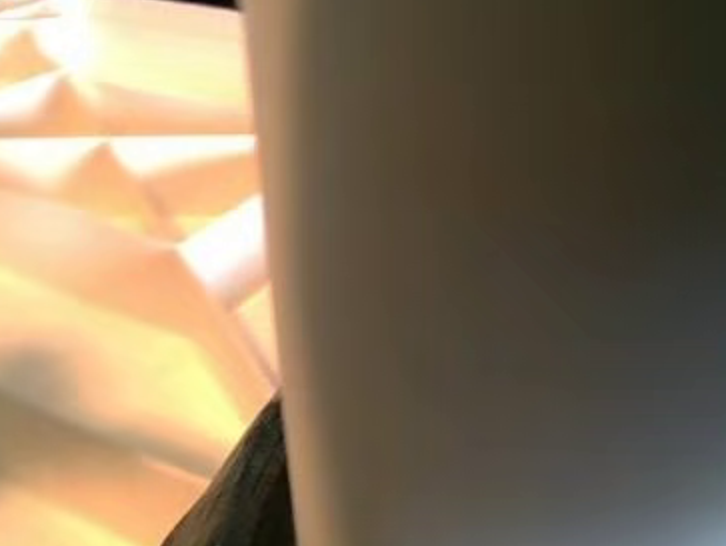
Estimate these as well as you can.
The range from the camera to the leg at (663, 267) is 0.042 m.
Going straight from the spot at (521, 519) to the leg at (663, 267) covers 0.019 m.
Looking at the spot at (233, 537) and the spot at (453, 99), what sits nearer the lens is the spot at (453, 99).
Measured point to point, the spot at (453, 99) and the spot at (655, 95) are 0.011 m apart.
